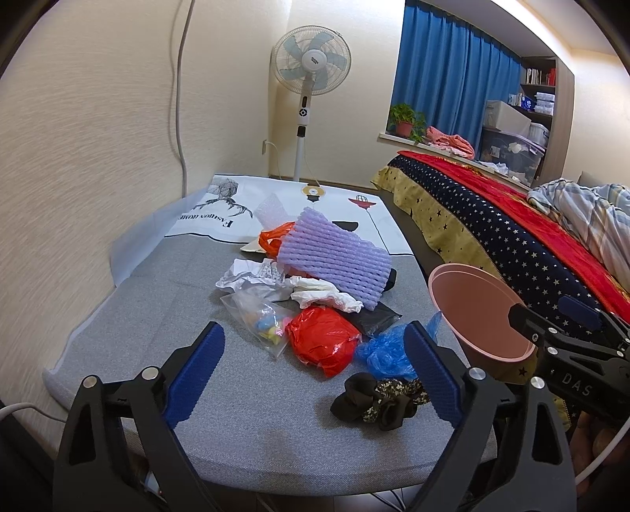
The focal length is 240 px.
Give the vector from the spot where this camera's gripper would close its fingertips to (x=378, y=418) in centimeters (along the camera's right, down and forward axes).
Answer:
(5.6, 10.4, 4.1)

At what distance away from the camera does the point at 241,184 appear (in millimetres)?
615

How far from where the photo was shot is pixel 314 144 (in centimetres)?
153.4

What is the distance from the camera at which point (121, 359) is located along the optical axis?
17.7cm

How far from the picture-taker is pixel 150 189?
0.331m

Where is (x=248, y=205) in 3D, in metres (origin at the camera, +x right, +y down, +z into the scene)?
(-0.154, -0.119, 0.537)

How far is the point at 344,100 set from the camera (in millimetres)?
1365

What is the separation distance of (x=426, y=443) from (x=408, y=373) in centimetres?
7.5

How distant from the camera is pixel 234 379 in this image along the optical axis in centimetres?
19.9

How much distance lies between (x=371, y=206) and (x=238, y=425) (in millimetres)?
570

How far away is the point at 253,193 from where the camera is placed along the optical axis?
1.931 ft

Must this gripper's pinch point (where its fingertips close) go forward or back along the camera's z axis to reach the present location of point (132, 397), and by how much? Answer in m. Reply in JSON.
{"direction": "back", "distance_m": 0.082}

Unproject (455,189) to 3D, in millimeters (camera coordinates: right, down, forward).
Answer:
(432, -209, 636)

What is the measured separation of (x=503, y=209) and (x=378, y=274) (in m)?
0.428

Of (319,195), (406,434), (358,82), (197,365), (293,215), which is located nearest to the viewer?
(197,365)

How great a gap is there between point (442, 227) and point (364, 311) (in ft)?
1.734

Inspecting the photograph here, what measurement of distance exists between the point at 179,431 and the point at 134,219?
12.07 inches

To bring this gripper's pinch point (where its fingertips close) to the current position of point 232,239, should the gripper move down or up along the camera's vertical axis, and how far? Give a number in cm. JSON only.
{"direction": "up", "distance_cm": 6.5}

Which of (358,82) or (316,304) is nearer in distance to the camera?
(316,304)

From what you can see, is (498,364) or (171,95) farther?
(171,95)

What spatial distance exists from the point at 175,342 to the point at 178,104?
39.6 cm

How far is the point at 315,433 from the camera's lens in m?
0.165

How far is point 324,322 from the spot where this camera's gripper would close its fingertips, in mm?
118

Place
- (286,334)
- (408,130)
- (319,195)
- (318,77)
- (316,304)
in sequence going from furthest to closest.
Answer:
(408,130), (318,77), (319,195), (316,304), (286,334)

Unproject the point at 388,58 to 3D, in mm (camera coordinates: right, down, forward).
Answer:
(501, -1354, 1183)

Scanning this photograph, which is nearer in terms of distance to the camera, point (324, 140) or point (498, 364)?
point (498, 364)

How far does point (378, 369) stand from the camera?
0.212m
